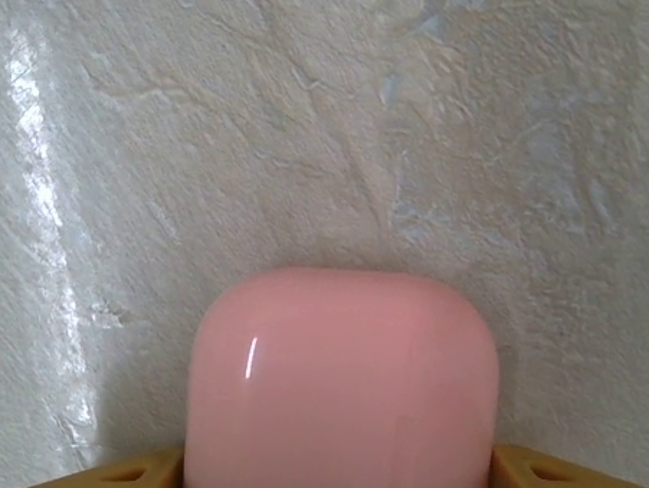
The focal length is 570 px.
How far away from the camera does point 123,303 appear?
0.304 ft

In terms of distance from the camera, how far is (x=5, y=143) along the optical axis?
9.1 cm

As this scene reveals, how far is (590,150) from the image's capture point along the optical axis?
9.4 centimetres

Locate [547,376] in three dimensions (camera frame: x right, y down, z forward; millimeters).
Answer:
(38, 23, 96)

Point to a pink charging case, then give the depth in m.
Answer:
[341, 389], 0.075 m

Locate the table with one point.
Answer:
(525, 100)

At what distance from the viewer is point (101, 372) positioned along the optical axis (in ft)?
0.306

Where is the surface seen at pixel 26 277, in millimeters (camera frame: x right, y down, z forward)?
(-48, 5, 92)

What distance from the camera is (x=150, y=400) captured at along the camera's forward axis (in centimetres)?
9.4

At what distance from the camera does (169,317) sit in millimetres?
93

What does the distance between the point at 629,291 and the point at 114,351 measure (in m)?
0.087

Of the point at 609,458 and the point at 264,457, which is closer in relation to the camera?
the point at 264,457

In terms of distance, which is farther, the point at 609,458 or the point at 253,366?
the point at 609,458

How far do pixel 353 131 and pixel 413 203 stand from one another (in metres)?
0.015

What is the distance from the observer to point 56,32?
0.090 meters

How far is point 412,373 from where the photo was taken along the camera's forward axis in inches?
2.96
